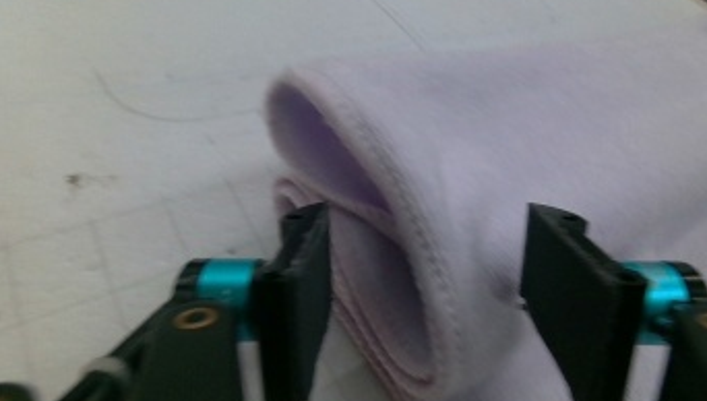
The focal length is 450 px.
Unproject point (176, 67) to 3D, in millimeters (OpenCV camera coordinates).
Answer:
(-69, -53, 184)

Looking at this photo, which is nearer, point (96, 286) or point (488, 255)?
point (488, 255)

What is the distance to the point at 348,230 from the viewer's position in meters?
0.102

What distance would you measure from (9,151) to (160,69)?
0.061 metres

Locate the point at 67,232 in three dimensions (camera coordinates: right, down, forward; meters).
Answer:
(-0.078, 0.009, 0.128)

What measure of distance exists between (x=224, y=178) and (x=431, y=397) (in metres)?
0.098

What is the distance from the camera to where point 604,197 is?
0.429ft

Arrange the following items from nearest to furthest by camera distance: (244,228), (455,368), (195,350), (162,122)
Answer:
(195,350), (455,368), (244,228), (162,122)

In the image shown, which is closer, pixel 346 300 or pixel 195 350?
pixel 195 350

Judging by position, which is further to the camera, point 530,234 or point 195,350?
point 530,234

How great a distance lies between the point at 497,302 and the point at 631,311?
3.1 centimetres

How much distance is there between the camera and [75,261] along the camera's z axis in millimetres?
123

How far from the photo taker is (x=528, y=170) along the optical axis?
0.404 ft

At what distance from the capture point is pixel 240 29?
21.1 cm

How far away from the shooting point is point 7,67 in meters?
0.167

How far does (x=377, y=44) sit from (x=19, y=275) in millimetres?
174

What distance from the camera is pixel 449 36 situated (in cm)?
24.8

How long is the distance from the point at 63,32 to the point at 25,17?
1.6 centimetres

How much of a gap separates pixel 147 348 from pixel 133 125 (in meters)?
0.117

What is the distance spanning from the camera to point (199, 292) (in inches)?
2.99

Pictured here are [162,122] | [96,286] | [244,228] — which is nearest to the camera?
[96,286]

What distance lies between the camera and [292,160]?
0.114 m

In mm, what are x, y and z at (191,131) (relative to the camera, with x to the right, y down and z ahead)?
(-56, -24, 162)
